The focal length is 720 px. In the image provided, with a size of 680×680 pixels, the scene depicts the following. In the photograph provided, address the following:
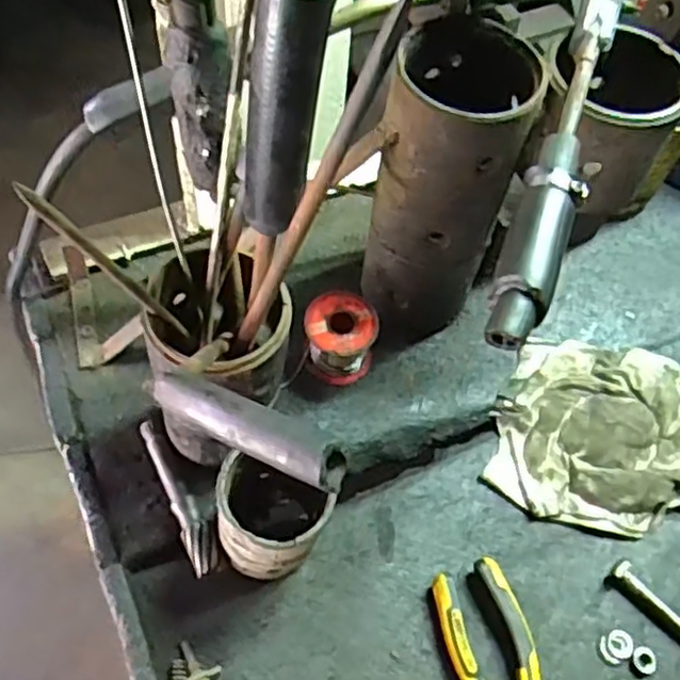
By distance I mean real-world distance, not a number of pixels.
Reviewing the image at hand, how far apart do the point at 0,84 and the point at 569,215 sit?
2.016 m

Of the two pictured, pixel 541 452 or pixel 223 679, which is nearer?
pixel 223 679

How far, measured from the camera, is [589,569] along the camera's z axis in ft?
1.729

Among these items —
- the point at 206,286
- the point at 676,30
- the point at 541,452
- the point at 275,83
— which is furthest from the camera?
the point at 676,30

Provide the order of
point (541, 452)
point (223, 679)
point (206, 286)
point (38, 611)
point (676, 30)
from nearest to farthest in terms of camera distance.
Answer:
point (206, 286) < point (223, 679) < point (541, 452) < point (676, 30) < point (38, 611)

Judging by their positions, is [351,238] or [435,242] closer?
[435,242]

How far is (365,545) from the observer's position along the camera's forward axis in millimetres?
517

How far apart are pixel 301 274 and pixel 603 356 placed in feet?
0.847

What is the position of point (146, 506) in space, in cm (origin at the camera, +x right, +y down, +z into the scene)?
(-13.6, 11.8, 51.2)

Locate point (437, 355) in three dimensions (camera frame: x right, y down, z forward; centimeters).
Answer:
(7.9, 1.3, 59.0)

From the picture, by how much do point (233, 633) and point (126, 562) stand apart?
0.087 meters

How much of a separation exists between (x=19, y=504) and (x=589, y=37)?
137.6cm

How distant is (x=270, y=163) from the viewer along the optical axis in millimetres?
314

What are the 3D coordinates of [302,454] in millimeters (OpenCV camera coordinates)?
(-12, 37, 233)

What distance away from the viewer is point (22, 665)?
125.1 cm

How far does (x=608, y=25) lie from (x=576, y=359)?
0.870 ft

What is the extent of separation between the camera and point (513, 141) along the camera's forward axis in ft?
1.409

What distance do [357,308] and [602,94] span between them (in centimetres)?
22.8

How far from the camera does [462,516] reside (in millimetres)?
534

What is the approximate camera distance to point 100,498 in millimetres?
510

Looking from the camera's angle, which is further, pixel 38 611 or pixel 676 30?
pixel 38 611

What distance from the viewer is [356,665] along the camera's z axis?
0.480m

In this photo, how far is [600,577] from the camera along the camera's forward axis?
52.4 cm
